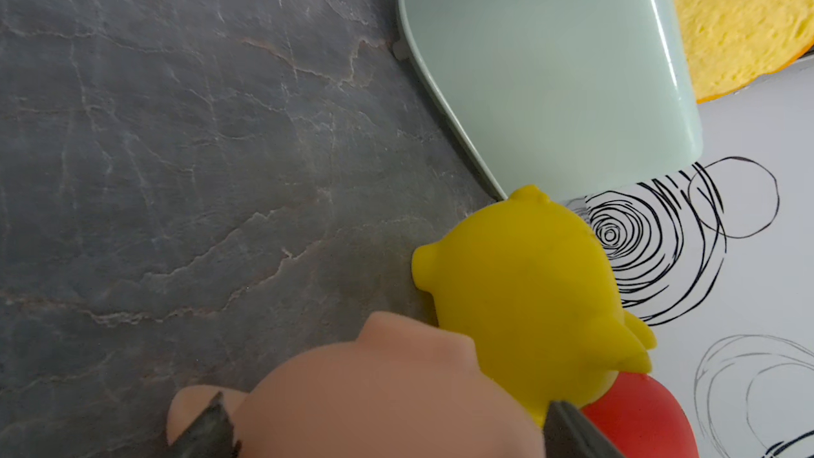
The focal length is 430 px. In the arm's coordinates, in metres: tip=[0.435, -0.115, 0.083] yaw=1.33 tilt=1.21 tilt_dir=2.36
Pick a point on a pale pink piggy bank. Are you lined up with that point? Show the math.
Pale pink piggy bank: at (393, 457)
Spot straight below the gripper: (385, 417)
Gap right in the picture ~ -0.002 m
Gap up in the picture ~ -0.007 m
Picture right, in the arm's axes = (cos(yaw), sin(yaw)) = (cos(1.33), sin(1.33)) = (0.238, 0.971)
Picture up, in the arm's axes = (-sin(yaw), cos(yaw)) = (-0.971, 0.238)
Move = gap right * picture right + gap up * picture up = -0.002 * (0.238, 0.971) + (-0.007) * (-0.971, 0.238) = (0.006, -0.004) m
New position = tip + move = (0.435, -0.115) + (0.006, -0.004) = (0.441, -0.119) m
Distance to move = sqrt(0.006**2 + (-0.004)**2) = 0.007 m
Lined up (within 0.02 m)? 0.007 < 0.02, so yes
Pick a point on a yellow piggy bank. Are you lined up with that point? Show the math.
Yellow piggy bank: at (521, 291)
Spot straight below the gripper: (385, 417)
Gap right in the picture ~ 0.132 m
Gap up in the picture ~ 0.050 m
Picture right, in the arm's axes = (cos(yaw), sin(yaw)) = (cos(1.33), sin(1.33)) = (0.238, 0.971)
Picture up, in the arm's axes = (-sin(yaw), cos(yaw)) = (-0.971, 0.238)
Move = gap right * picture right + gap up * picture up = 0.132 * (0.238, 0.971) + 0.050 * (-0.971, 0.238) = (-0.017, 0.140) m
New position = tip + move = (0.435, -0.115) + (-0.017, 0.140) = (0.418, 0.025) m
Distance to move = sqrt((-0.017)**2 + 0.140**2) = 0.141 m
Lined up (within 0.02 m)? 0.141 >= 0.02, so no
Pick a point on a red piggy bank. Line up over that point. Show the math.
Red piggy bank: at (648, 444)
Spot straight below the gripper: (385, 417)
Gap right in the picture ~ 0.332 m
Gap up in the picture ~ -0.023 m
Picture right, in the arm's axes = (cos(yaw), sin(yaw)) = (cos(1.33), sin(1.33)) = (0.238, 0.971)
Picture up, in the arm's axes = (-sin(yaw), cos(yaw)) = (-0.971, 0.238)
Move = gap right * picture right + gap up * picture up = 0.332 * (0.238, 0.971) + (-0.023) * (-0.971, 0.238) = (0.101, 0.317) m
New position = tip + move = (0.435, -0.115) + (0.101, 0.317) = (0.536, 0.202) m
Distance to move = sqrt(0.101**2 + 0.317**2) = 0.333 m
Lined up to begin with (within 0.02 m)? 0.333 >= 0.02, so no
